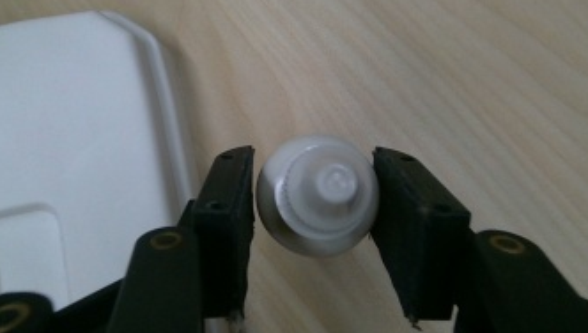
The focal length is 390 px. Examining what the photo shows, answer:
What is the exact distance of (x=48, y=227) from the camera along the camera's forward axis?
0.117m

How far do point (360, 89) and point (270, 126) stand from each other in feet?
0.126

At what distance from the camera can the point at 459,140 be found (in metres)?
0.151

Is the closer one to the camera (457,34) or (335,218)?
(335,218)

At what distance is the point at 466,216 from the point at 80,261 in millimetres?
105

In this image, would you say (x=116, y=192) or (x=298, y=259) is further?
(x=298, y=259)

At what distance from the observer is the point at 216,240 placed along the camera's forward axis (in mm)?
73

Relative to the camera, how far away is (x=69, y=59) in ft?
0.387

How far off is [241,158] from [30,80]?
0.078 meters

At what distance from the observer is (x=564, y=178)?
0.151 metres

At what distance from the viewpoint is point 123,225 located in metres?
0.114

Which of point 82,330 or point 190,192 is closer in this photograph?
point 82,330

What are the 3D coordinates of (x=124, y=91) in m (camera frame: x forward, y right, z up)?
(0.118, -0.054, 0.024)

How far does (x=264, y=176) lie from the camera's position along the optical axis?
92 mm

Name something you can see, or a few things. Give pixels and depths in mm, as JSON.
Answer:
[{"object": "white lid", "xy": [32, 156], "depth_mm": 114}]

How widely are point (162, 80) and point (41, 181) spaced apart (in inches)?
1.92

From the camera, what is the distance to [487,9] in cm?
15.7

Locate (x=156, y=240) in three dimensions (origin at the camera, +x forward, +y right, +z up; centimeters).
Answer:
(6.9, -2.5, -1.3)
